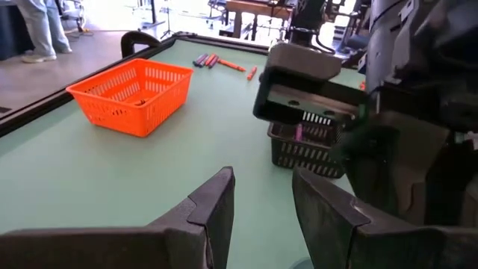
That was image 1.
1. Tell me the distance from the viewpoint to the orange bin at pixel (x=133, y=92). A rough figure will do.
45 cm
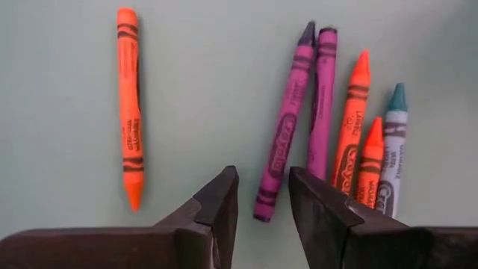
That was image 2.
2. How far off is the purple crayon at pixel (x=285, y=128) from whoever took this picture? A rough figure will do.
11 cm
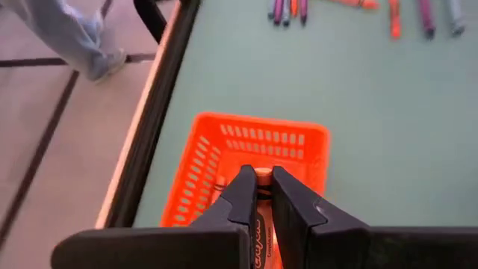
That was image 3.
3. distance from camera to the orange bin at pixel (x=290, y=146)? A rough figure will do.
22 cm
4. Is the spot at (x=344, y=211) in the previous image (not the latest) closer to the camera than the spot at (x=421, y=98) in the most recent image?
Yes
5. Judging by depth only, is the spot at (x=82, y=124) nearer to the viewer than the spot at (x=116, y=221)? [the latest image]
No
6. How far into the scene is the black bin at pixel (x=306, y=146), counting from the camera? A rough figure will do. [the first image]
30 cm
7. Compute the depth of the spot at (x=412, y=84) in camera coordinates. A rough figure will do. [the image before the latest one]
12 cm
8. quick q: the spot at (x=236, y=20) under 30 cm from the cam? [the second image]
Yes
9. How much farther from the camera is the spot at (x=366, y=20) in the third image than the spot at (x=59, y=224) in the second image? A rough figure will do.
20 cm
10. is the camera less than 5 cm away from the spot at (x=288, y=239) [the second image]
No
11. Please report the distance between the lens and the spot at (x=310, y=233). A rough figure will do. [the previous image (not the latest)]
8 cm
